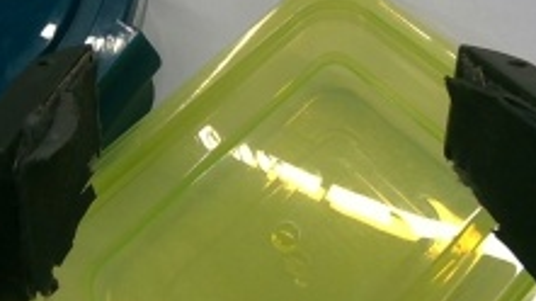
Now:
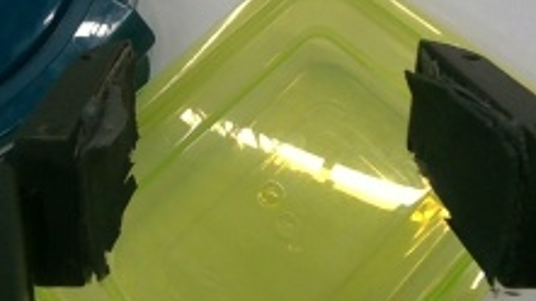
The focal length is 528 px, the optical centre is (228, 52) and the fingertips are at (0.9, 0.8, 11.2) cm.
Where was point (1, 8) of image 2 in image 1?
out of view
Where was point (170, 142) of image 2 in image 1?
[176, 173]
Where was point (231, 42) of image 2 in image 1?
[243, 67]
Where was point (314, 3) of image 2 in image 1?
[329, 27]
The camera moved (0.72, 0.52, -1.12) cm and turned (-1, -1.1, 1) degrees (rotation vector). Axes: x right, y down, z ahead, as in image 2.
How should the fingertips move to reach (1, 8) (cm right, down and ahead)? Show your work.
In image 1: out of view, so can't triangulate
Depth by eye: about 18.6 cm
Right of the camera = (x - centre x) * depth / focal length = (1 - 228) * 18.6 / 528 = -8.0 cm
Down from the camera = (y - centre y) * depth / focal length = (8 - 52) * 18.6 / 528 = -1.6 cm
From the fingertips = (right, down, depth) - fingertips = (-8.0, -1.6, 18.6) - (0.9, 0.8, 11.2) = (-8.9, -2.4, 7.4) cm
Is that point where the fingertips would close? no
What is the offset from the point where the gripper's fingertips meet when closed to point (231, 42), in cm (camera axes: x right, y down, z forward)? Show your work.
In image 1: (243, 67)
Lens distortion: small
With the camera's turn undone = (243, 67) rotated by (1, 1.1, -1) degrees = (253, 57)
Shift in x = 253 - 231 = 22 px
Pixels from centre = 253 - 228 = 25 px
Depth = (focal length * move right - pixels from centre * move ahead) / shift = (528 * 0.72 - 25 * (-1.12)) / 22 = (380.16 - (-28)) / 22 = 408.16 / 22 = 18.6 cm
Right of the camera = (x - centre x) * depth / focal length = (231 - 228) * 18.6 / 528 = 0.1 cm
Down from the camera = (y - centre y) * depth / focal length = (42 - 52) * 18.6 / 528 = -0.4 cm
From the fingertips = (right, down, depth) - fingertips = (0.1, -0.4, 18.6) - (0.9, 0.8, 11.2) = (-0.8, -1.2, 7.4) cm
Is that point where the fingertips would close? no
